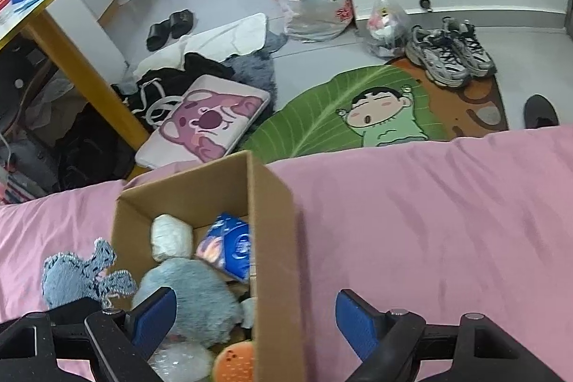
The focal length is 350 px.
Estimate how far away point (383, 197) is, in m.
0.326
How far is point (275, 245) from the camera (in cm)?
25.7
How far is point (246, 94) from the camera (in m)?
1.054
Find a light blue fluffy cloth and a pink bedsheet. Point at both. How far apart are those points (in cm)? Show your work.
Light blue fluffy cloth: at (209, 309), depth ≈ 27.4 cm
Pink bedsheet: at (501, 225), depth ≈ 26.6 cm
Offset in the image plane ≈ 27.4 cm
Depth offset = 27.4 - 26.6 = 0.8 cm
Straight-line distance = √(offset in the image plane² + depth offset²) = √(27.4² + 0.8²) = 27.4 cm
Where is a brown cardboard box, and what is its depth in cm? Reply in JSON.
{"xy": [235, 185], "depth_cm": 31.6}
